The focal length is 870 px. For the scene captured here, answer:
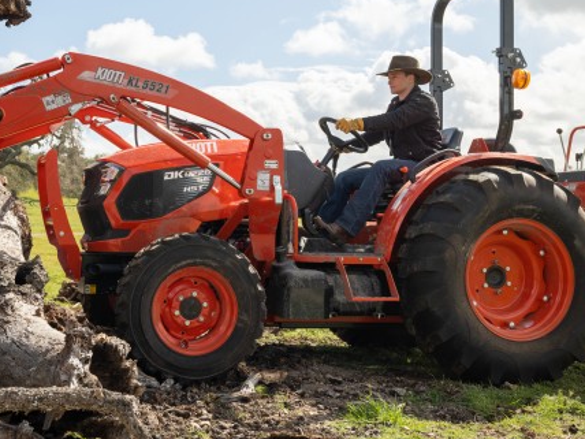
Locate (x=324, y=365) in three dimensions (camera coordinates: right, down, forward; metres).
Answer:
(0.25, 1.18, 7.22)

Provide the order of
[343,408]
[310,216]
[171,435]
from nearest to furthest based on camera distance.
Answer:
[171,435]
[343,408]
[310,216]

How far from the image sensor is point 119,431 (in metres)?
4.39

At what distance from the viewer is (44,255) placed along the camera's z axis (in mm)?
19391

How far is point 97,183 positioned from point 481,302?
10.2ft

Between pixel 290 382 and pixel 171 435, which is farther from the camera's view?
pixel 290 382

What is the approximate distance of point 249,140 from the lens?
679 cm

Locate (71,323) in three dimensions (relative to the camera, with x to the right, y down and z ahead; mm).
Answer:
(-1369, 648, 5318)

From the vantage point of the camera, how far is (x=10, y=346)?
472 centimetres

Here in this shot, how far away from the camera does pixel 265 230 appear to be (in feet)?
21.5

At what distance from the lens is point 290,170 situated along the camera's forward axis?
7.08 meters

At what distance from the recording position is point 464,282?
6630 mm

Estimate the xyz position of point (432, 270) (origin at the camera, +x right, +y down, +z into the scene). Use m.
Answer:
(0.98, 0.36, 6.47)

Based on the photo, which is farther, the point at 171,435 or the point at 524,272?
the point at 524,272

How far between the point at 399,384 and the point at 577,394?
49.1 inches

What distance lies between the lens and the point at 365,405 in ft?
18.9

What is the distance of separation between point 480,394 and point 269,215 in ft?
6.29

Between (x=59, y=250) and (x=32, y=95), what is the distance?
1.32 meters

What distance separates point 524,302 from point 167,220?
9.59 ft

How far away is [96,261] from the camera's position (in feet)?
21.0

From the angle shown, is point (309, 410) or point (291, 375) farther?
point (291, 375)

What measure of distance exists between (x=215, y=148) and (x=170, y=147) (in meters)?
0.40

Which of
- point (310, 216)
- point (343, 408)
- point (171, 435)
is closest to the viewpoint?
point (171, 435)
